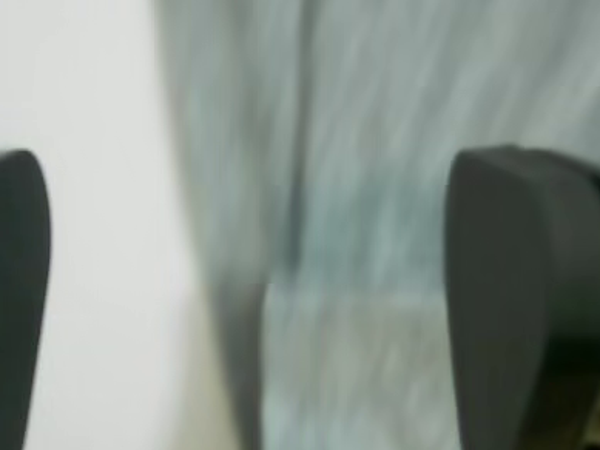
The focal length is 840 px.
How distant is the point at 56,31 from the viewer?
0.216 m

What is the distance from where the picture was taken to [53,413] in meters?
0.233

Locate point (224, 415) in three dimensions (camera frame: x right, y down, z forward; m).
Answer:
(-0.021, 0.053, 0.229)

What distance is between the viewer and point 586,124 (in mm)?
207

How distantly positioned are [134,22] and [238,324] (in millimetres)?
83

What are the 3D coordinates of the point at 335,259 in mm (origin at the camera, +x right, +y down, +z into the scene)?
(9, 9, 216)

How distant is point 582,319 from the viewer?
77mm

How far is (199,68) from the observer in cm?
21.3

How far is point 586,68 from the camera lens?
0.204 meters

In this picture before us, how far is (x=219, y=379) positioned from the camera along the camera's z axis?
22.7 centimetres

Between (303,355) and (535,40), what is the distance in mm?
97

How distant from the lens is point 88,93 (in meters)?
0.218

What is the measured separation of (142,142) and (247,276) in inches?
1.75

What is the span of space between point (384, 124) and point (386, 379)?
0.217ft

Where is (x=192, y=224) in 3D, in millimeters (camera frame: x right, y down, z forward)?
(-29, 0, 220)

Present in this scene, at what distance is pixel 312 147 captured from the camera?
21.2cm
